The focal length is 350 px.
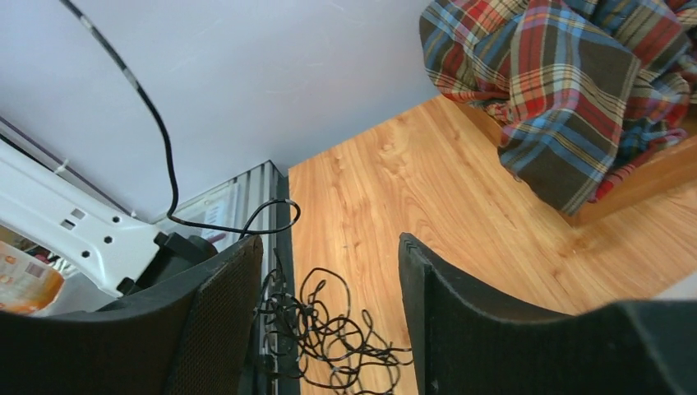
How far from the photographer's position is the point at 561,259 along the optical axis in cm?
31.1

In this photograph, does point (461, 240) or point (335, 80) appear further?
point (335, 80)

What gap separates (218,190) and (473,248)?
475mm

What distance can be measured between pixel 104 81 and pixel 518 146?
563 mm

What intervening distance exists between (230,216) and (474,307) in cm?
55.4

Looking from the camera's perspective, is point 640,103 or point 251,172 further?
point 251,172

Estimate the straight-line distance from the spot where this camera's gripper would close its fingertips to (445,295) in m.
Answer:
0.073

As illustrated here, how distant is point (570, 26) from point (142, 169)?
25.36 inches

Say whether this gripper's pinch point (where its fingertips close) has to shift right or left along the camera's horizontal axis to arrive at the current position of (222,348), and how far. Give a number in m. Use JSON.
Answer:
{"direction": "left", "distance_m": 0.027}

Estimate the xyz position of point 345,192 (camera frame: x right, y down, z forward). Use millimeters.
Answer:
(0, -3, 497)

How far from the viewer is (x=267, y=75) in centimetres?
54.5

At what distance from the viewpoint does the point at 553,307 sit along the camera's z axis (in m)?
0.289

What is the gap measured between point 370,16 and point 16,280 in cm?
72.2

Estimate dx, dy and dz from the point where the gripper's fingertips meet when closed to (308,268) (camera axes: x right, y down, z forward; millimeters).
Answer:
(-39, 70, 286)

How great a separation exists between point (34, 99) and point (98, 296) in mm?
323

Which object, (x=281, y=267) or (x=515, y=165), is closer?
(x=515, y=165)

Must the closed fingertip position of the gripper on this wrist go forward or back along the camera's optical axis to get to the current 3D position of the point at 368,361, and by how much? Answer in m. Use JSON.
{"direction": "forward", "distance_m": 0.178}

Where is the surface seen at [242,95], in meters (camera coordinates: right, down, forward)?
(-0.163, -0.158, 0.561)

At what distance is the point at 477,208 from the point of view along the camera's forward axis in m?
0.384

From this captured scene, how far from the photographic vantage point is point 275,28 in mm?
503

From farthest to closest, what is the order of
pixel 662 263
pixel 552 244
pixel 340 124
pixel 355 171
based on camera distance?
pixel 340 124 → pixel 355 171 → pixel 552 244 → pixel 662 263

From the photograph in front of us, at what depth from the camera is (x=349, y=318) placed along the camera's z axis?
366 mm

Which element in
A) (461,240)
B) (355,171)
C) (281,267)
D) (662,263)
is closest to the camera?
(662,263)

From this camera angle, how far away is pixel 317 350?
0.357m

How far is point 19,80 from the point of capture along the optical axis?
49.7 centimetres

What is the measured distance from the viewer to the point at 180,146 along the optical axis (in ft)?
1.980

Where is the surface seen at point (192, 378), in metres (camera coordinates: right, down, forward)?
(-0.033, 0.040, 0.077)
